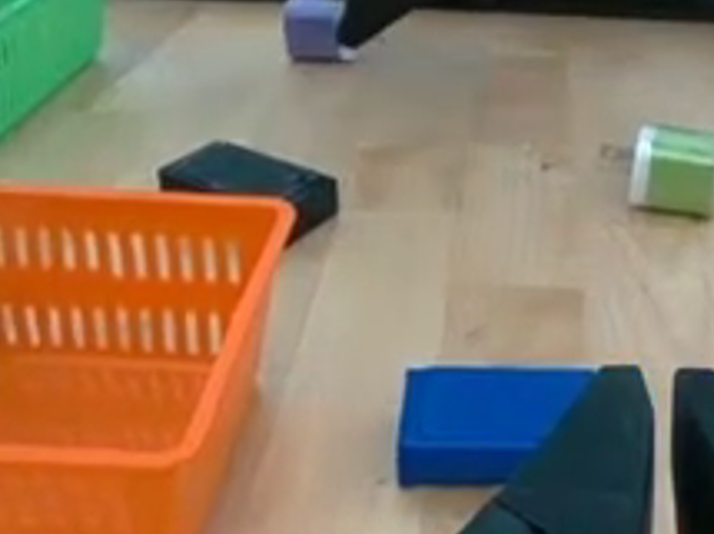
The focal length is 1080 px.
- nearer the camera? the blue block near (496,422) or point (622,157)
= blue block near (496,422)
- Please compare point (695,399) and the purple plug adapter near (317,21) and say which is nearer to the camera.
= point (695,399)
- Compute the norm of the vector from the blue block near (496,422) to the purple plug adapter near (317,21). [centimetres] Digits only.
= 30.2
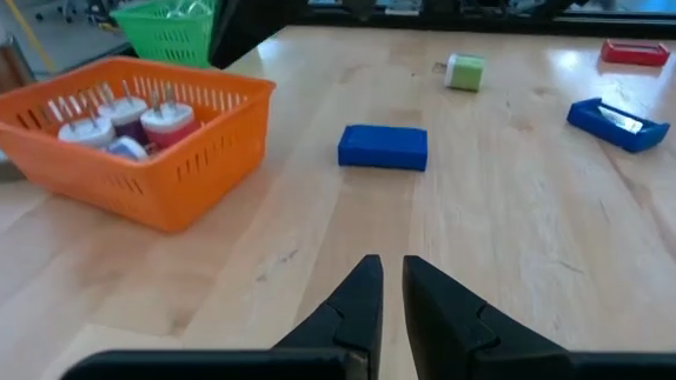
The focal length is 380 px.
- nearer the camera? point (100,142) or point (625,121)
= point (100,142)
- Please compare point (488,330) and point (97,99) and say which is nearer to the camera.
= point (488,330)
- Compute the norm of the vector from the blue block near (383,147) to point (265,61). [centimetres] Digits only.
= 26.2
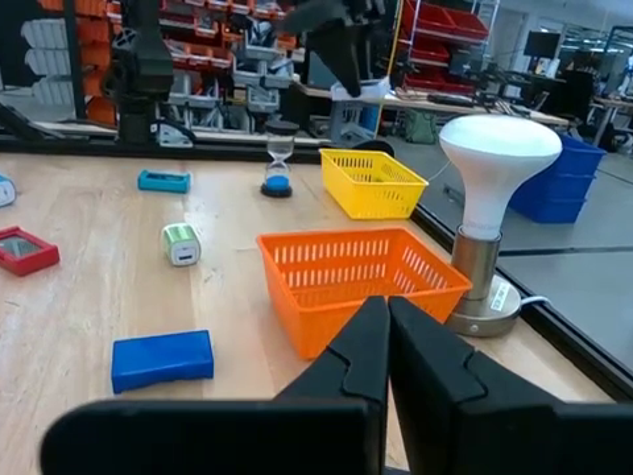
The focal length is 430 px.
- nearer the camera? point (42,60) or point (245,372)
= point (245,372)
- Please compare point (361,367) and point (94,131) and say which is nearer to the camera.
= point (361,367)
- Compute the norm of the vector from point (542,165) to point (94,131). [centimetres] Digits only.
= 66.8
